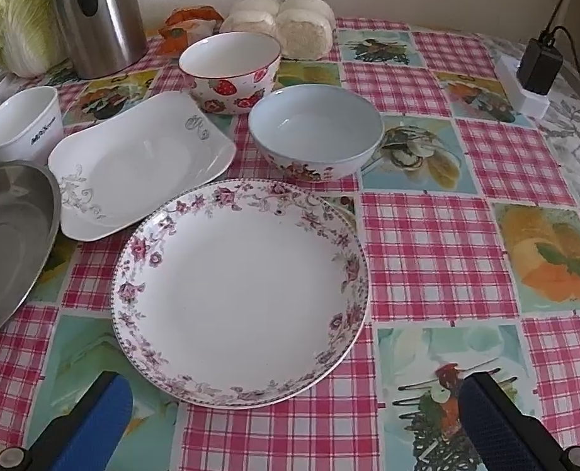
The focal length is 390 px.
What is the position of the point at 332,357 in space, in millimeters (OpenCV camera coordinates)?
(25, 73, 222)

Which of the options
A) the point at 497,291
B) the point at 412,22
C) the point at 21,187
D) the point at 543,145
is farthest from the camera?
the point at 412,22

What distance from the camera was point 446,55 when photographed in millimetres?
510

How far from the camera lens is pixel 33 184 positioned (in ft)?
1.09

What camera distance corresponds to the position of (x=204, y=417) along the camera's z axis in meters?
0.22

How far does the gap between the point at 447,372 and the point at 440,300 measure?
2.24 inches

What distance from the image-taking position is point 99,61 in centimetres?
48.1

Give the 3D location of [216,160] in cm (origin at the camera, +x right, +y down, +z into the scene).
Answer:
(-6.3, -6.5, 32.6)

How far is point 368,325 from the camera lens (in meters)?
0.26

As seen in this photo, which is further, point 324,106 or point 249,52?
point 249,52

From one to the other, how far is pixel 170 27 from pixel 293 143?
333 millimetres

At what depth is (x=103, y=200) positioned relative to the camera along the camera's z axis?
13.01 inches

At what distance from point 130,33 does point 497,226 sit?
1.778 feet

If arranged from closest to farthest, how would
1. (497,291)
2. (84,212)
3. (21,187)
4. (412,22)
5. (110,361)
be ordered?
(110,361)
(497,291)
(84,212)
(21,187)
(412,22)

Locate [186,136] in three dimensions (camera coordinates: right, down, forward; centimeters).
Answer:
(-10.4, -10.0, 37.1)

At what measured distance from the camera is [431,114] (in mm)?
406

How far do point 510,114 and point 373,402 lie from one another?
15.54 inches

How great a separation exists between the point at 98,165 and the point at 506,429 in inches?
15.74

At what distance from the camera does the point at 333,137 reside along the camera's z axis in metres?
0.34

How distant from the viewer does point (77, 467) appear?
65 mm

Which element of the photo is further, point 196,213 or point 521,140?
point 521,140

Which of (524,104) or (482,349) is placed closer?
(482,349)

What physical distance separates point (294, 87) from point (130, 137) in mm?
181
